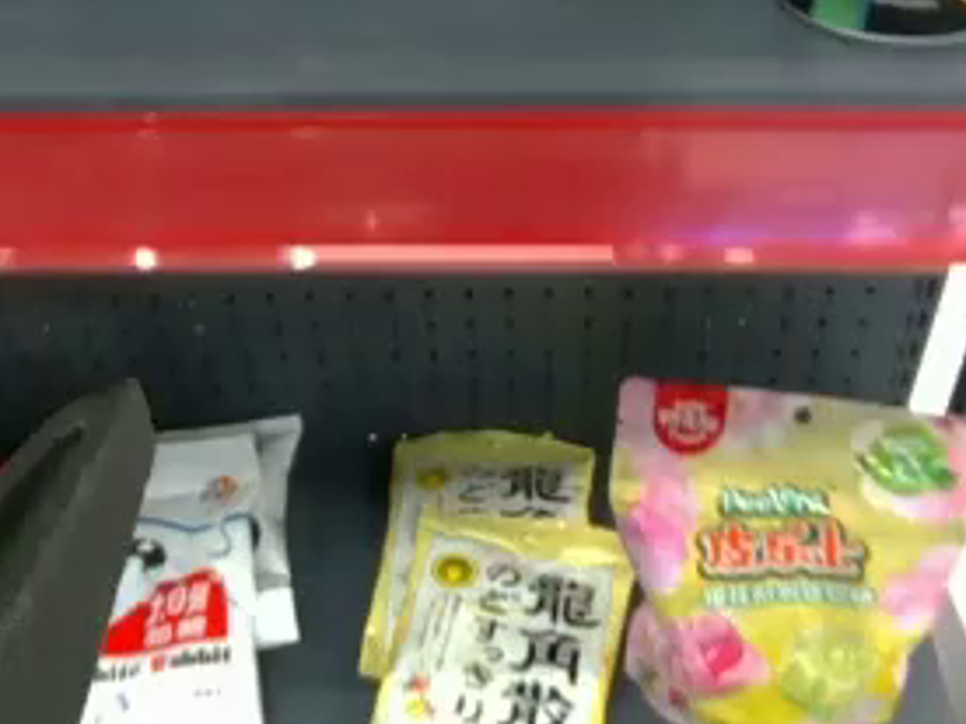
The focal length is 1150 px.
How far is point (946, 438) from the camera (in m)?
0.527
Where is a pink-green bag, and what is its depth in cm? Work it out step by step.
Position in the image: (799, 568)
Opposite edges: (627, 549), (946, 597)
Apparent size = √((946 - 627)² + (597 - 549)²) = 323 px
Real size ≈ 15.7 cm
Depth = focal length × real size / apparent size = 1150 × 15.7 / 323 = 55.9 cm
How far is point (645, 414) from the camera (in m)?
0.551
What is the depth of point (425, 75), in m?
0.298
